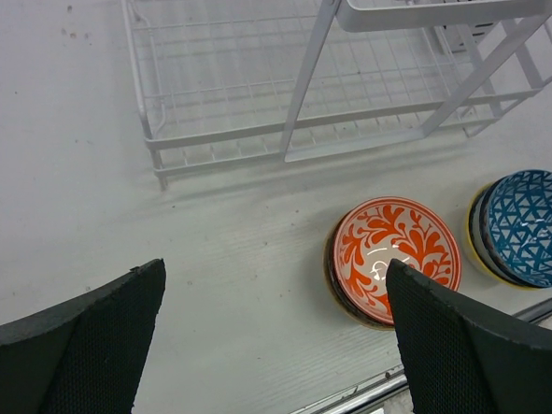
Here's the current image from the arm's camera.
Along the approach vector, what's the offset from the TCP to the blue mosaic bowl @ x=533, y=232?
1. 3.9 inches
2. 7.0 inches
2

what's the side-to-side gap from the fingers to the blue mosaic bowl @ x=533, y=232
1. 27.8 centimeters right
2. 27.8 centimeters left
1

